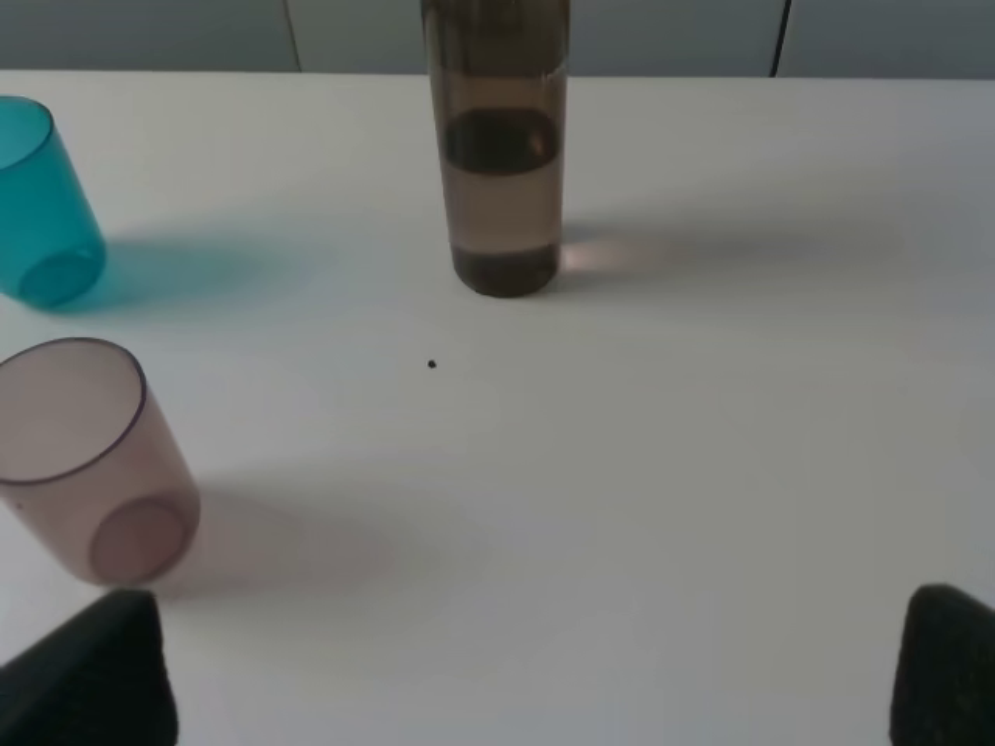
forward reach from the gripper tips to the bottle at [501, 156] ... 34.8 centimeters.
